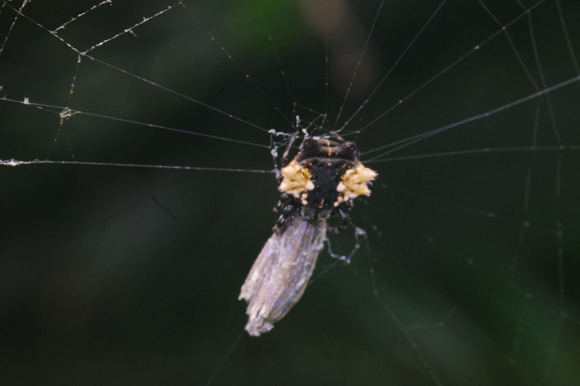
How wide do my fingers need to spread to hold the spider at x=321, y=183? Use m.
0.009 metres.
Where along the depth axis is the spider at x=321, y=183, counting from the camera? Use m.
0.041 metres.
